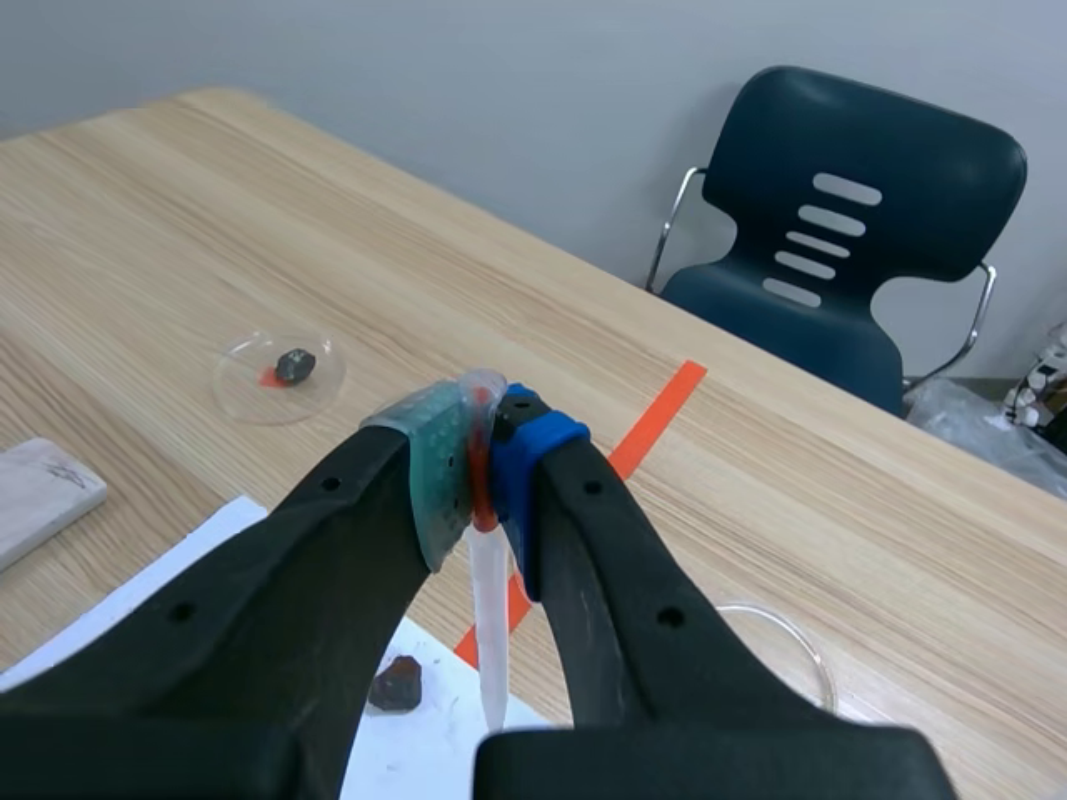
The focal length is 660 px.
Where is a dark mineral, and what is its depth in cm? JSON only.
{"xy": [395, 684], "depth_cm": 32.6}
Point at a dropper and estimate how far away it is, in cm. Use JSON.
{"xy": [489, 644], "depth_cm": 15.3}
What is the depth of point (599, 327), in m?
0.576
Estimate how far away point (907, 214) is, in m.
0.991
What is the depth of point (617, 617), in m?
0.066
